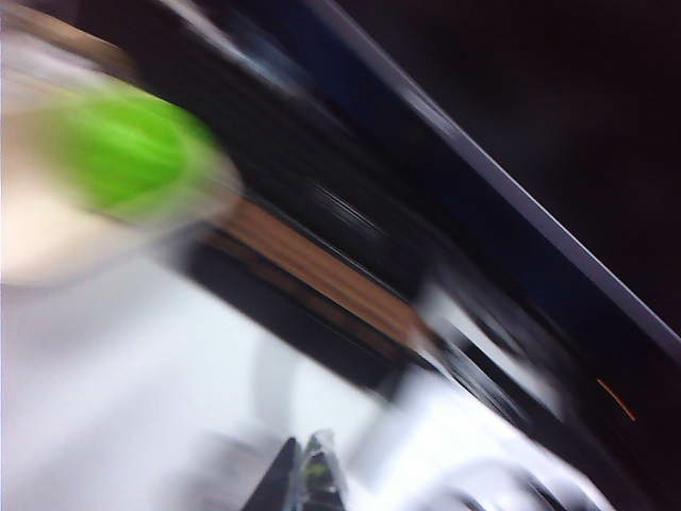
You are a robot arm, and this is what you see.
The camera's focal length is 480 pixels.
Prompt: What's the depth to the spot at 574,212? Roughly is fine. Reply in plain English.
Response: That's 38 cm.

Prompt: I want to know how far the spot at 89,294 is from the camera. Roughly is fine. Reply in plain English.
Response: It's 29 cm away.

Prompt: which of the spot at 366,451 and the spot at 405,73 does the camera see from farther away
Reply in plain English.
Response: The spot at 405,73.

Prompt: What's the z-distance of the spot at 31,465 from the camera? Roughly is fine. Reply in plain English.
Response: Roughly 22 cm.

Prompt: Quick check: how far is the spot at 663,66 from the spot at 405,73? Roughly is fine. Reply in plain English.
Response: Close to 18 cm.

Prompt: Does the gap between the lens and the spot at 625,33 exceed 23 cm? (yes/no)
Response: Yes.

Prompt: What depth would a depth sensor at the camera report for the spot at 663,66? Roughly is fine. Reply in plain English.
Response: The spot at 663,66 sits about 32 cm away.

